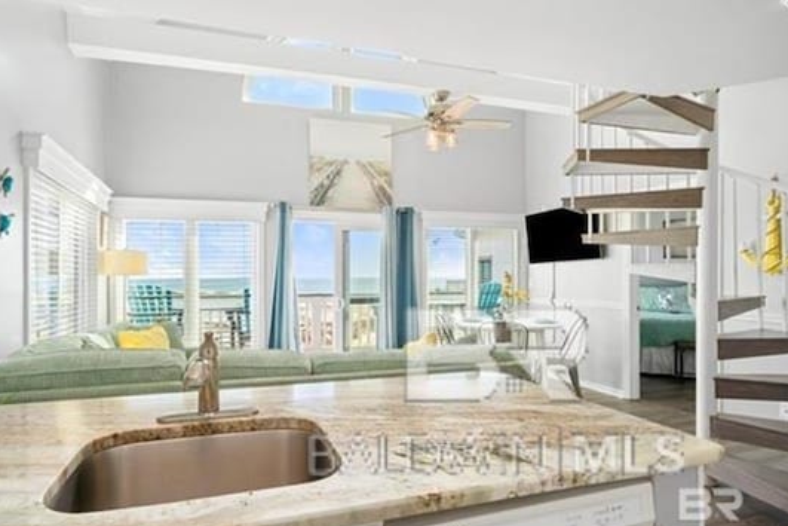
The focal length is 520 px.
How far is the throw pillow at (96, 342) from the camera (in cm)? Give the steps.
Endpoints: (81, 340), (112, 342)
Real size ≈ 23.2 cm
Size in pixels = sqrt((112 - 81)^2 + (342 - 340)^2) = 31 px
Depth = focal length * real size / size in pixels = 520 * 23.2 / 31 = 389.2 cm
